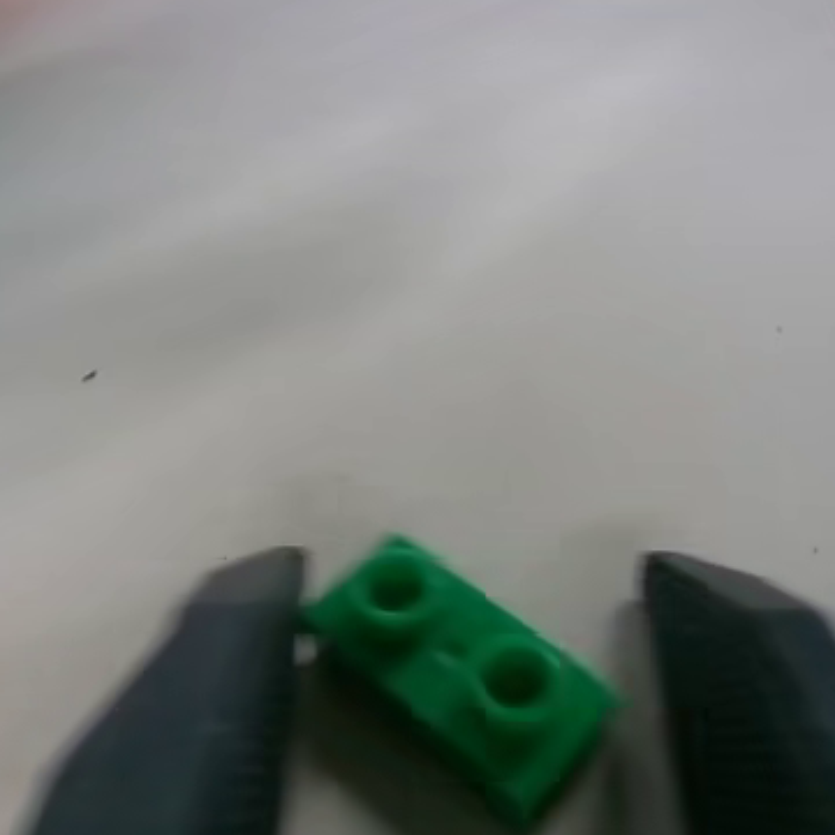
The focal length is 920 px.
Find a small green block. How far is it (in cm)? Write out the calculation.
Position in the image: (463, 676)
Edges: (411, 723), (511, 613)
Size in pixels = √((511 − 411)² + (723 − 613)²) = 149 px
Real size ≈ 1.6 cm
Depth = focal length × real size / size in pixels = 920 × 1.6 / 149 = 9.9 cm
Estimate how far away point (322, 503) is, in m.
0.126
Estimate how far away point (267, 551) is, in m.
0.114
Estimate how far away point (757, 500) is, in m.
0.117
